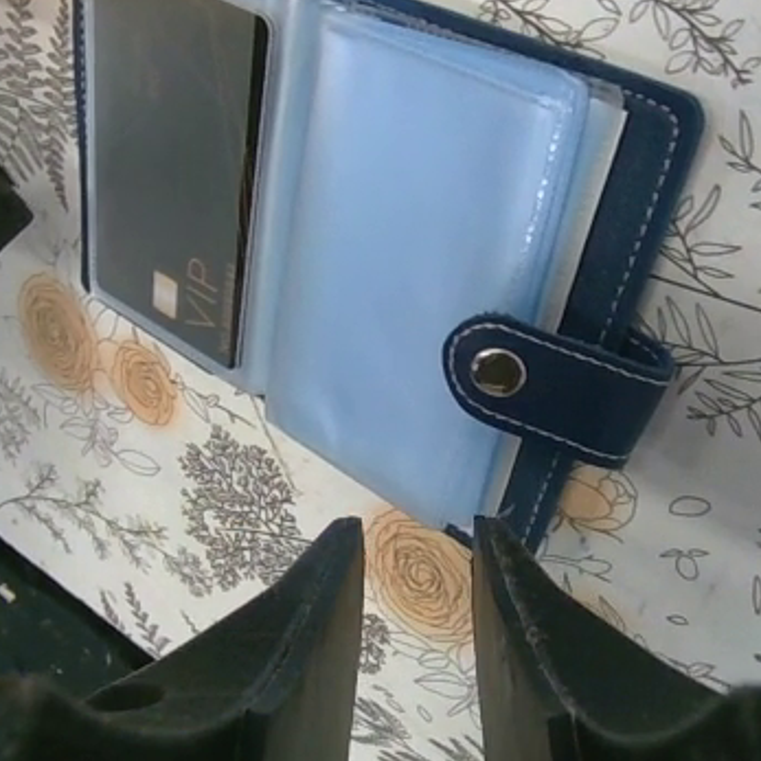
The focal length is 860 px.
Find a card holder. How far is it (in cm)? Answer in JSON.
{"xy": [463, 183], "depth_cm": 15.9}
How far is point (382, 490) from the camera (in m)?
0.204
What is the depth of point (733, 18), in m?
0.135
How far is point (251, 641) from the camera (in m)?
0.089
